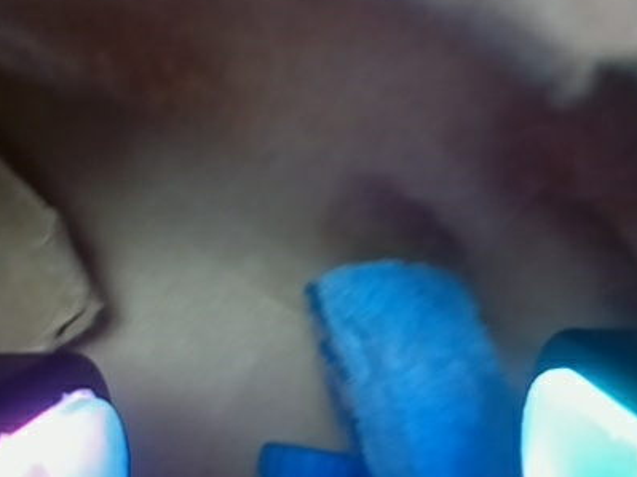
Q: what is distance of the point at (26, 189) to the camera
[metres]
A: 0.110 metres.
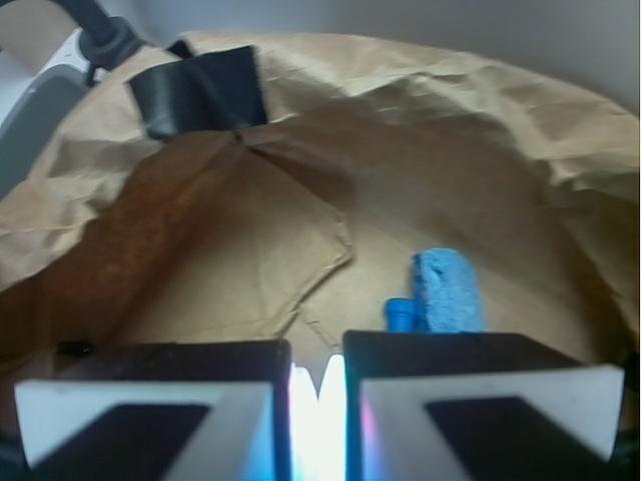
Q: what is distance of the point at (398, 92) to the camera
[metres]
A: 0.094 metres.
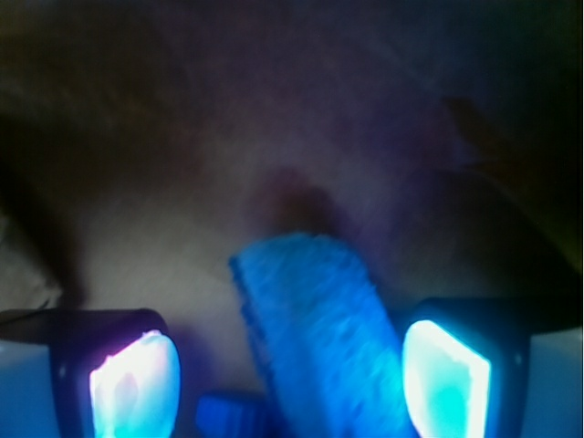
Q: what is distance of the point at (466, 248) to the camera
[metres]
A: 0.075 metres.
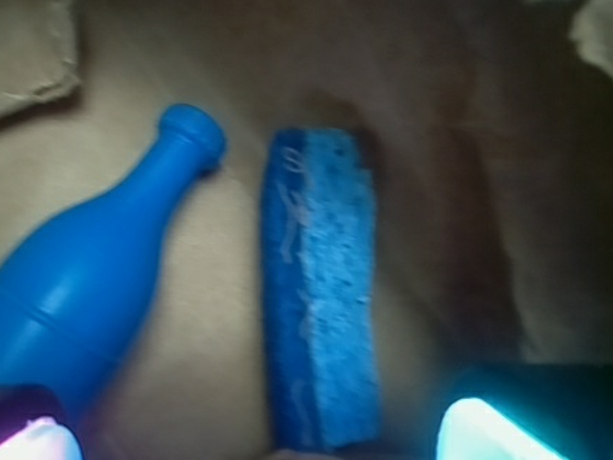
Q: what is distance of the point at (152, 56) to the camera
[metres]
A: 0.121 metres.
